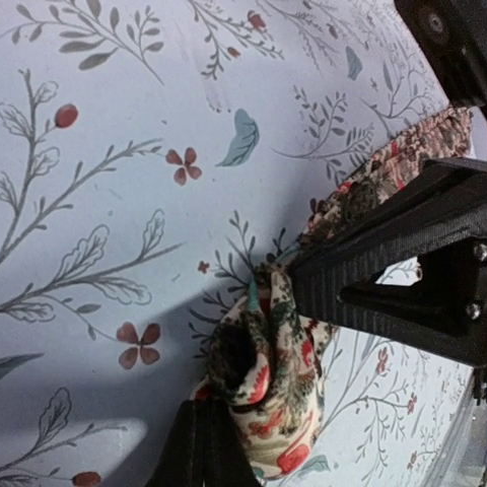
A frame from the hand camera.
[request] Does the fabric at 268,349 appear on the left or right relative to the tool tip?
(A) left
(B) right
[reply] B
